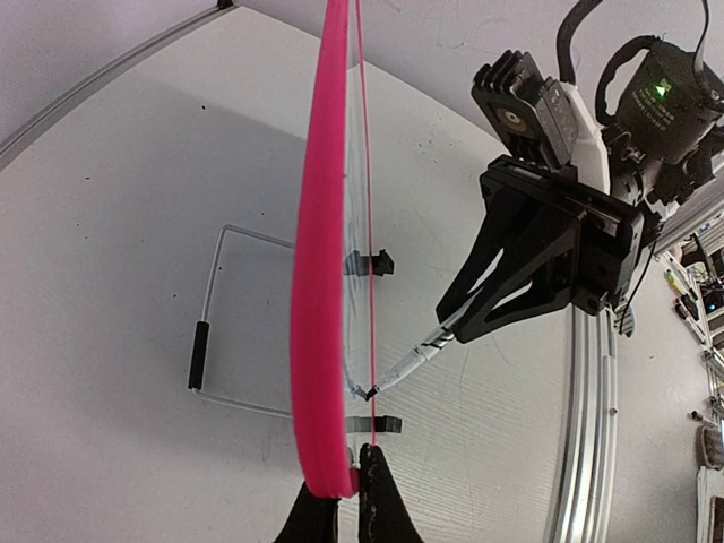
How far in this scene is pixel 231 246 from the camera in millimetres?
347

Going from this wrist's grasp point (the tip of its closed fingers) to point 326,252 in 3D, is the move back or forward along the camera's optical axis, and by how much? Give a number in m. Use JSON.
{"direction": "back", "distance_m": 0.045}

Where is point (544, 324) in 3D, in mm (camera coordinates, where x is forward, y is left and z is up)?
(454, -249, -77)

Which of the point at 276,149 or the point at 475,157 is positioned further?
the point at 475,157

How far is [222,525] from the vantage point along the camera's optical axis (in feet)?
0.754

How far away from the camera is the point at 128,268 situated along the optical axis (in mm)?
298

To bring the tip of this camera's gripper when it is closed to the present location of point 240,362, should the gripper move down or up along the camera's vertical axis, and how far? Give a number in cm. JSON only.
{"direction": "down", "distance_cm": 2.8}

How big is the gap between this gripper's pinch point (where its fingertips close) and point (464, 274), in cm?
12.8

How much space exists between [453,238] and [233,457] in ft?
1.133

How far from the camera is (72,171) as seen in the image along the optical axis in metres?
0.317

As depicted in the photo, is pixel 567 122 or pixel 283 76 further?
pixel 283 76

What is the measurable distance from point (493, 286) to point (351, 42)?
23.93 inches

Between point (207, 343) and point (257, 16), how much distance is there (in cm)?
58.1

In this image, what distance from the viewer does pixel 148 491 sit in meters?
0.222

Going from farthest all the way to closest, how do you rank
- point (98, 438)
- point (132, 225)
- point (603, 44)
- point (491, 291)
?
point (603, 44) > point (132, 225) > point (98, 438) > point (491, 291)

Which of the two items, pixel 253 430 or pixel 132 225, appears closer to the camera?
pixel 253 430

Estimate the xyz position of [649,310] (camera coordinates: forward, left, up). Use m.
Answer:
(0.571, -0.557, -0.086)

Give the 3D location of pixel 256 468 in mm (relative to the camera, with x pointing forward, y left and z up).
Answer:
(261, 74, -157)

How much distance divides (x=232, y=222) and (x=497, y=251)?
0.835 ft

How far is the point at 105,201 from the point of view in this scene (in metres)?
0.317

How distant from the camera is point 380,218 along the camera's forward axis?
43.3 cm

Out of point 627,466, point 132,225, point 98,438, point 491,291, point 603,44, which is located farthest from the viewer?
point 603,44

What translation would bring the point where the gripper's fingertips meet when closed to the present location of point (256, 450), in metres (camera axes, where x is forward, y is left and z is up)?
(0.175, 0.075, -0.092)

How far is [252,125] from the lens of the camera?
0.435 metres

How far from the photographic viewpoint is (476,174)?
0.551m

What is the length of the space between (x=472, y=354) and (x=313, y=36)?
0.604m

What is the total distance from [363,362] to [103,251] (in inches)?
10.10
